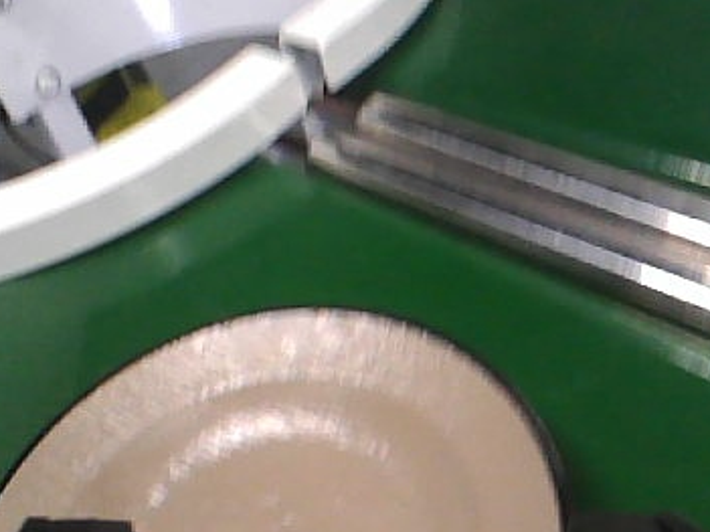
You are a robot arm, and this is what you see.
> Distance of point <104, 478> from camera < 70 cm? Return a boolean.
true
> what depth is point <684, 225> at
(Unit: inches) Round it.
around 19 in
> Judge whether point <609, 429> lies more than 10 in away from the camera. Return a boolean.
true
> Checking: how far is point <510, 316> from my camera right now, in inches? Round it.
around 18 in
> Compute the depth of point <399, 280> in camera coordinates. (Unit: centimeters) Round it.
around 49 cm
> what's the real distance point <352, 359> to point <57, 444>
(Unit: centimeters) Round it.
around 13 cm
